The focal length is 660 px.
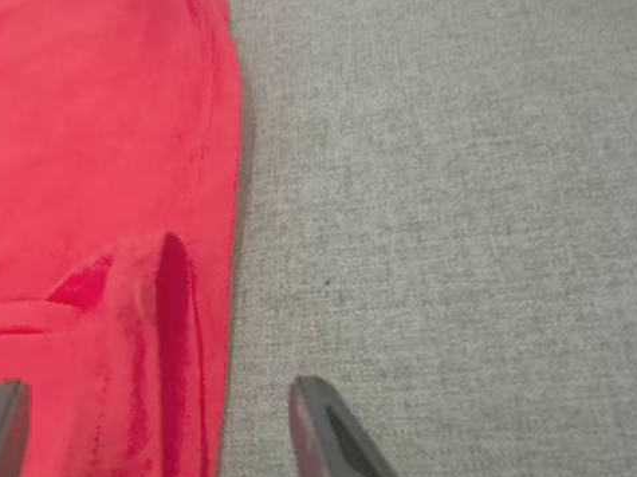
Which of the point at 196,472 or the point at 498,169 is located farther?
the point at 498,169

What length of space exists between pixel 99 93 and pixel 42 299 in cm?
8.1

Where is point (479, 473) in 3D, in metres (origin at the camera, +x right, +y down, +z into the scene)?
(0.029, 0.042, 0.119)

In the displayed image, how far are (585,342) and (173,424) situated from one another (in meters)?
0.080

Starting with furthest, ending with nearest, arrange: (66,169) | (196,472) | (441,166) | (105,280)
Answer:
(66,169)
(441,166)
(105,280)
(196,472)

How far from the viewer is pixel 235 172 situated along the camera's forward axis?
0.555ft

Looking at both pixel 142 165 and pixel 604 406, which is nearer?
pixel 604 406

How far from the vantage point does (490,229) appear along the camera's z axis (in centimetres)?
15.4

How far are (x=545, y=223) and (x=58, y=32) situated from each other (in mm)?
176

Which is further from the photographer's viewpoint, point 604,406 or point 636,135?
point 636,135

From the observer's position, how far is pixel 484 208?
159 millimetres

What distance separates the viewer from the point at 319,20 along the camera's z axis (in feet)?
0.726

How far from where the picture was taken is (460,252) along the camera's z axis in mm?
152

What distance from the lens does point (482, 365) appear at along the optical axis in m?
0.133

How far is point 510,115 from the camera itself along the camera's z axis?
177 mm

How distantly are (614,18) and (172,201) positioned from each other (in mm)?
120

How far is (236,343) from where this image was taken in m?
0.144

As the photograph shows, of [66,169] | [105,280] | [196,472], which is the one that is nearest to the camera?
[196,472]

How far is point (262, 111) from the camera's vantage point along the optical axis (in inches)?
7.72

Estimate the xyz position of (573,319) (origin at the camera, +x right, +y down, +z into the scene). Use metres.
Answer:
(0.048, 0.016, 0.137)

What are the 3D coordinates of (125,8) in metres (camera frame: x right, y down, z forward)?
(-0.066, -0.078, 0.234)

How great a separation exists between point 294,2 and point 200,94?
5.4cm

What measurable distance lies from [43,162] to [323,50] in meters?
0.089
